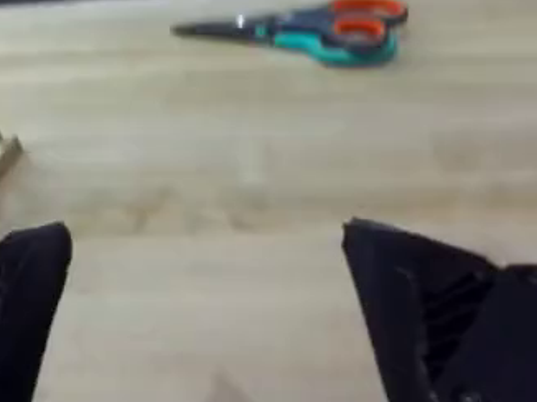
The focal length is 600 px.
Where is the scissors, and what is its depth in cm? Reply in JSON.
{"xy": [340, 32], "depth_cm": 52.8}
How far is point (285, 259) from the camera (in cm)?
40.0
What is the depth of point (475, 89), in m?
0.484
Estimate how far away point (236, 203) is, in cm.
43.6
